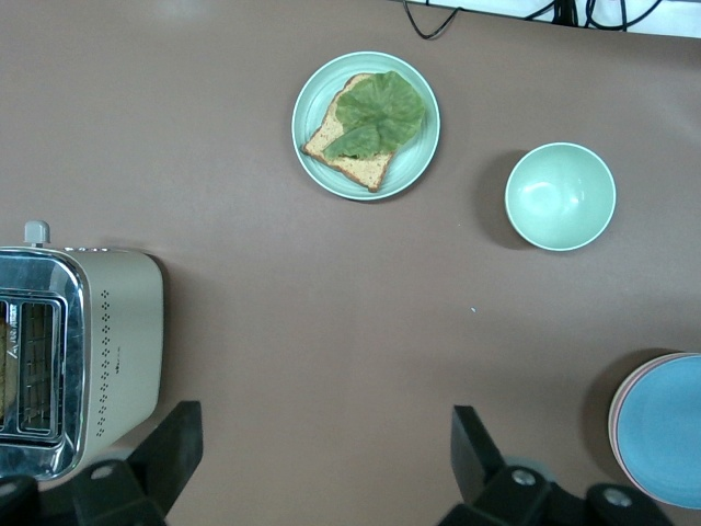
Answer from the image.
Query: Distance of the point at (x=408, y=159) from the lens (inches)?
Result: Approx. 22.8 inches
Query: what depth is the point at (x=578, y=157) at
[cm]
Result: Approx. 53.7 centimetres
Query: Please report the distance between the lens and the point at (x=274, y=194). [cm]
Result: Approx. 60.2 centimetres
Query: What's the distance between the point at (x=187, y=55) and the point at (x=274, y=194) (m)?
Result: Approx. 0.237 metres
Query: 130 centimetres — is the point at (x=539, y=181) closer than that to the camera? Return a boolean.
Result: True
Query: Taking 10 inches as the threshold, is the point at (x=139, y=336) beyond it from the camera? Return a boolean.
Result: True
